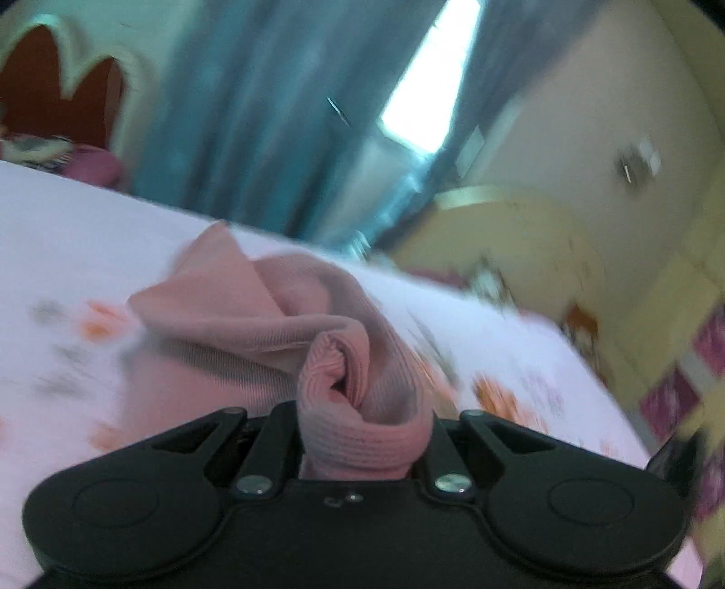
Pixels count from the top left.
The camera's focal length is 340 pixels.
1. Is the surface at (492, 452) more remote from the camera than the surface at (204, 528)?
Yes.
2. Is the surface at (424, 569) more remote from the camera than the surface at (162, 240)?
No.
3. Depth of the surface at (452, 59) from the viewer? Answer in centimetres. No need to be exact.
102
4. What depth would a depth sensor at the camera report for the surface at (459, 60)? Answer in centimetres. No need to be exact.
101
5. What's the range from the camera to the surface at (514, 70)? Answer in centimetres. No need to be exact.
101
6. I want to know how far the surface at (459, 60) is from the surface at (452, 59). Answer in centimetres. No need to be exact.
3
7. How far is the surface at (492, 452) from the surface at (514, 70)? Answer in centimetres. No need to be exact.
152
